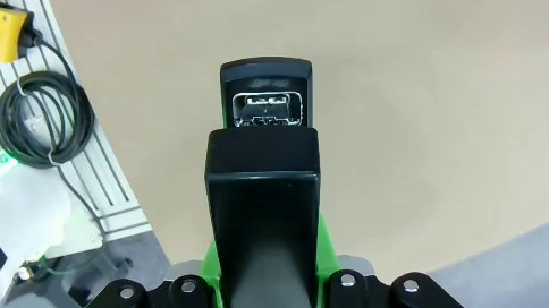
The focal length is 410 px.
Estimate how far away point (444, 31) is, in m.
0.393
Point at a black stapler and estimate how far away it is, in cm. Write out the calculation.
Pixel: (263, 215)
Opposite edges: (210, 206), (318, 206)
Apparent size = 318 - 210 = 108 px
Actual size ≈ 2.5 cm
Depth = focal length × actual size / apparent size = 410 × 2.5 / 108 = 9.5 cm
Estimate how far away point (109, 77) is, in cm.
41.9
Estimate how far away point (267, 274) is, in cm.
10.7
